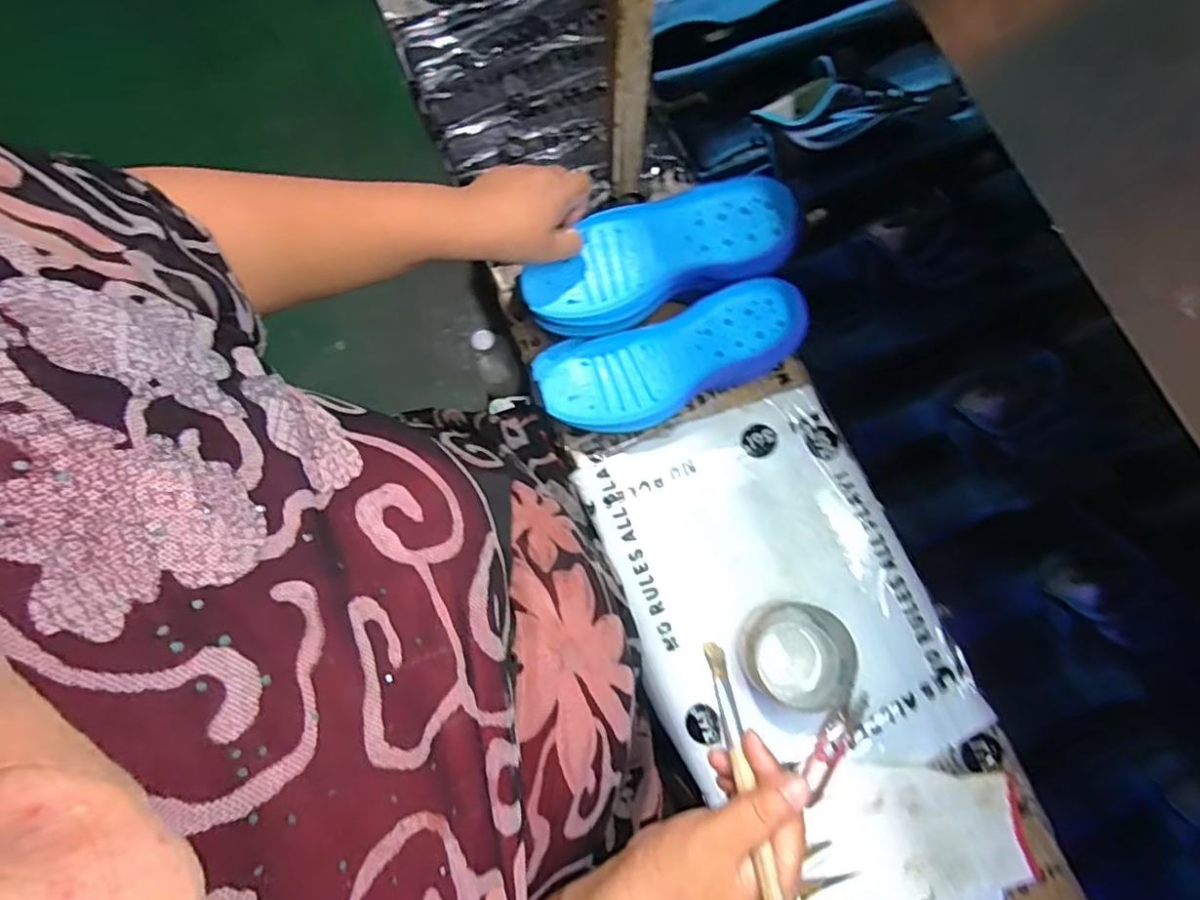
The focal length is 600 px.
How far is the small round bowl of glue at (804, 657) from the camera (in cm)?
50.0
